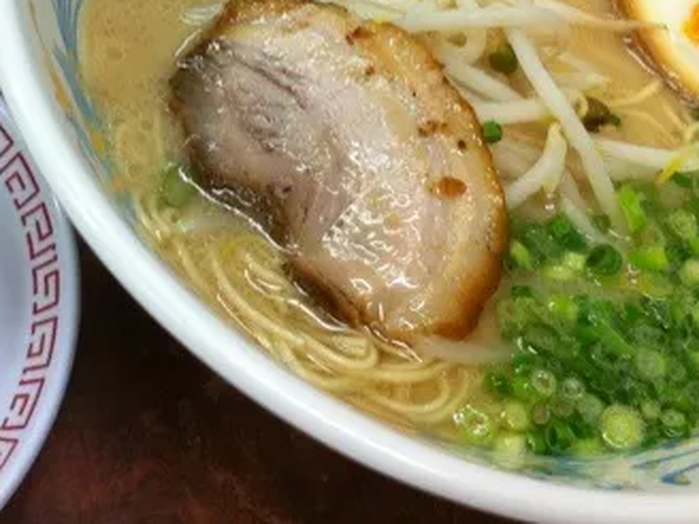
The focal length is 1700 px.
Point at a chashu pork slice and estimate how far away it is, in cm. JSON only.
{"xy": [346, 160], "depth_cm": 36.2}
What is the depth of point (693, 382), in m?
0.356
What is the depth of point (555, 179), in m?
0.380
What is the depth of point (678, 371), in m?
0.358
